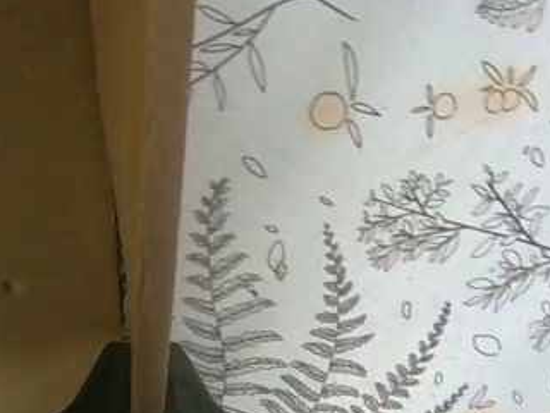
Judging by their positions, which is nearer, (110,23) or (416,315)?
(110,23)

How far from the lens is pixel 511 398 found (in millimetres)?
215

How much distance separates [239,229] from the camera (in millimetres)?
161

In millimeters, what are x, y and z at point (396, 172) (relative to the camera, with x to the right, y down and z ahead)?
(26, -7, 172)

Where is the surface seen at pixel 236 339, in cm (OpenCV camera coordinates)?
(-0.9, 3.1, 17.1)

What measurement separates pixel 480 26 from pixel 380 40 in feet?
0.076

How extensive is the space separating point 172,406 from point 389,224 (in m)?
0.086

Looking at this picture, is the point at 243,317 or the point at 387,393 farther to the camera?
the point at 387,393

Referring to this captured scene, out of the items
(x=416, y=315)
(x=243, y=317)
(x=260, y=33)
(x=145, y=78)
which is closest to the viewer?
(x=145, y=78)

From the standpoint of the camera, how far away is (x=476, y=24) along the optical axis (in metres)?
0.167

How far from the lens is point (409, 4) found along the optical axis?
6.25 inches

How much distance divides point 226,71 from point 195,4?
0.017m

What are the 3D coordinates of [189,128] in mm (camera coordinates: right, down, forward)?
(-17, -15, 149)

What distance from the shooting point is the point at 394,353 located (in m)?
0.192

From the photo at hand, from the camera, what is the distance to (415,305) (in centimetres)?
18.9

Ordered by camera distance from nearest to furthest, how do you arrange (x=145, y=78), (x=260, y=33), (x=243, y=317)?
(x=145, y=78) < (x=260, y=33) < (x=243, y=317)

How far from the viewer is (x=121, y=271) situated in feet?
0.494

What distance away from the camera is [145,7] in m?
0.124

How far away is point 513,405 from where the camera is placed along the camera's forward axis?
0.216 m

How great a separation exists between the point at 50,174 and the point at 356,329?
0.085 metres

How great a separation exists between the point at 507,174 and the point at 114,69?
3.90 inches

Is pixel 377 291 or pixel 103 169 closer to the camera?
pixel 103 169

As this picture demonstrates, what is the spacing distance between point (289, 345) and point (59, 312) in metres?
0.057
